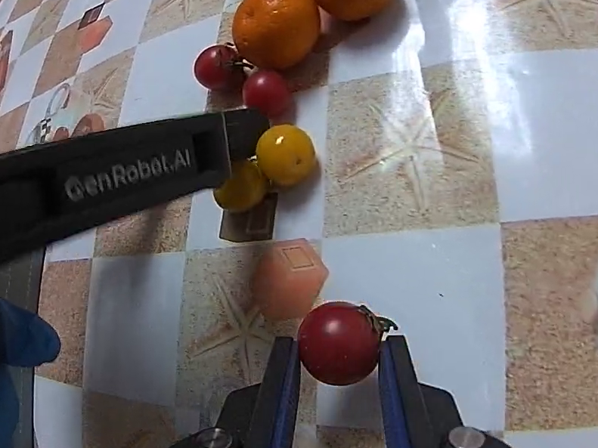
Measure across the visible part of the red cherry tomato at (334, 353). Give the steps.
Actual size ≈ 2.2 cm
Endpoints: (320, 381), (359, 305)
Size in the image = √((359 − 320)² + (381 − 305)²) = 85 px
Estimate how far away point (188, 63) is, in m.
0.224
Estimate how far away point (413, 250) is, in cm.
15.4
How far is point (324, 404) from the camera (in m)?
0.151
